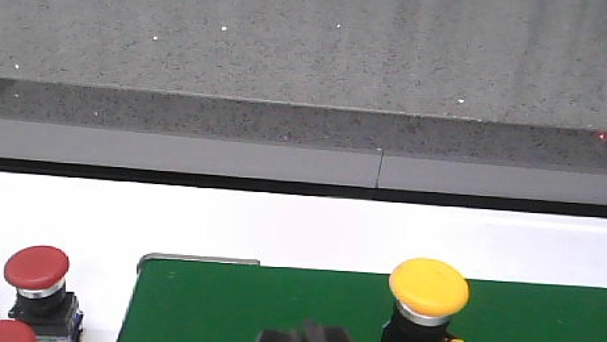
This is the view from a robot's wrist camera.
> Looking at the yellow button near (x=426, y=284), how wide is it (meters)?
0.036 m
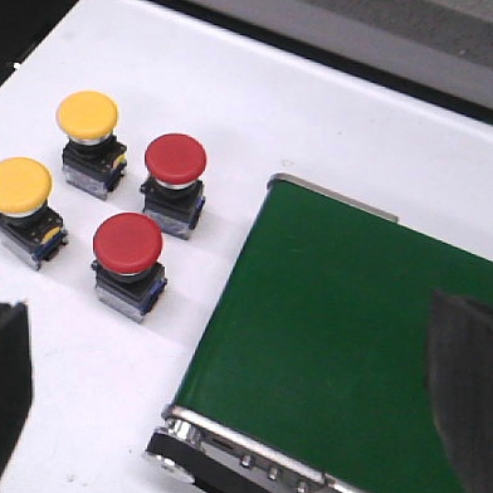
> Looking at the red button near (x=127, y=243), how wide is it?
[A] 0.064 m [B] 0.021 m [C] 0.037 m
[C] 0.037 m
